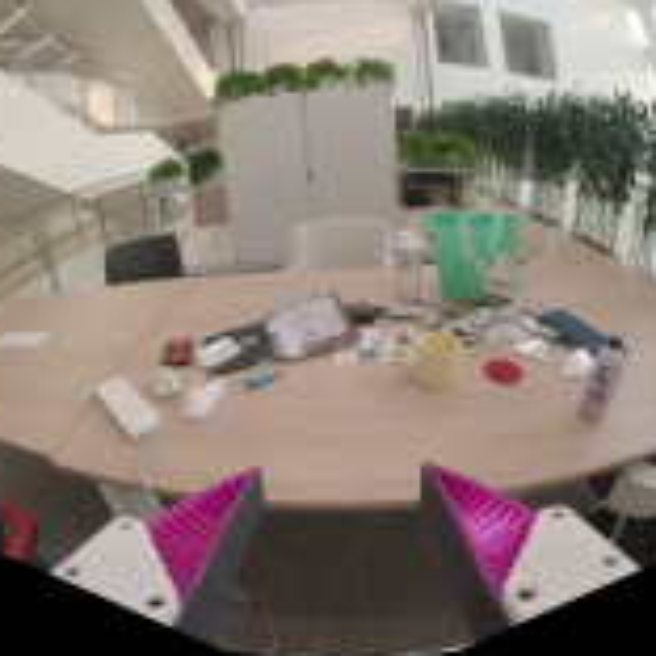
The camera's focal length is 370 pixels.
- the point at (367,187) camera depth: 120.8 in.
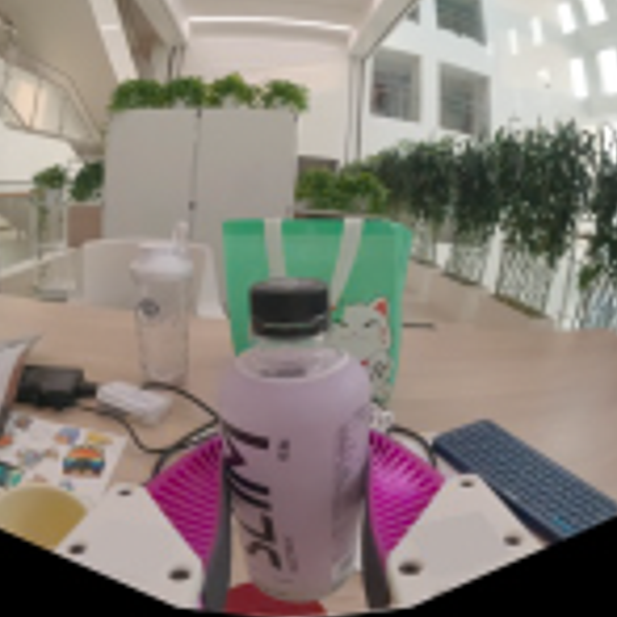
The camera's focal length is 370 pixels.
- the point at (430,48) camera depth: 206.7 in.
